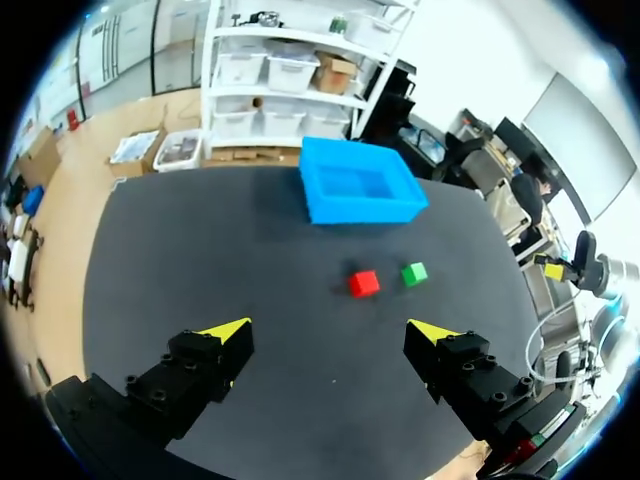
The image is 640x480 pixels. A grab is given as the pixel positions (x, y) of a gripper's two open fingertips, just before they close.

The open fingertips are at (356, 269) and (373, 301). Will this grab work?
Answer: Yes

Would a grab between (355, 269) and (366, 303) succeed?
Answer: Yes

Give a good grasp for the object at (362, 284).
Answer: [[340, 289], [380, 283]]

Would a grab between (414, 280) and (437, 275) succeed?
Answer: No

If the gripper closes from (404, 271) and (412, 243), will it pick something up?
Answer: No

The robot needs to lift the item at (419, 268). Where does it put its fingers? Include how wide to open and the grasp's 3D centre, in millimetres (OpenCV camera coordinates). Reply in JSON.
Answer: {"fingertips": [[403, 292], [417, 262]], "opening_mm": 77, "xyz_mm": [147, 56, 354]}

